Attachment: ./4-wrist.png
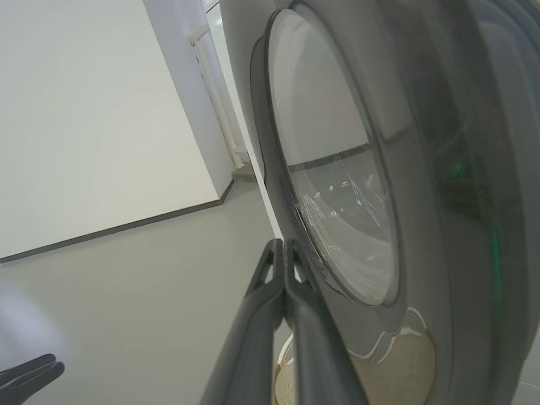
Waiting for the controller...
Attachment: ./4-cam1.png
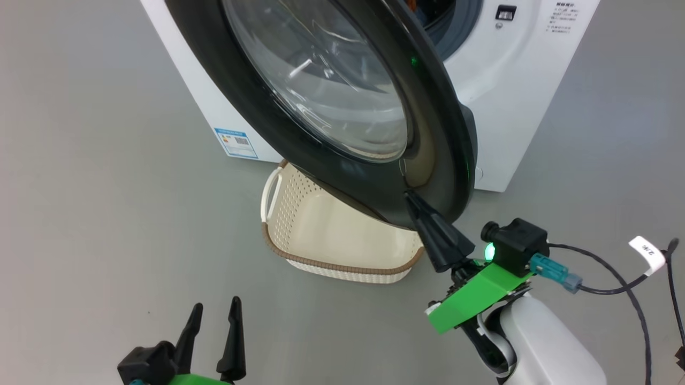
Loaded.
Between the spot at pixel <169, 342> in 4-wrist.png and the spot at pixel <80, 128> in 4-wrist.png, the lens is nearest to the spot at pixel <169, 342> in 4-wrist.png.
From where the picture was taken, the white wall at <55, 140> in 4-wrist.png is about 1.46 meters away.
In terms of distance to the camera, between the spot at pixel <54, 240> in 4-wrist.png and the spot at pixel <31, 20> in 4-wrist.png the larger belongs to the spot at pixel <54, 240> in 4-wrist.png.
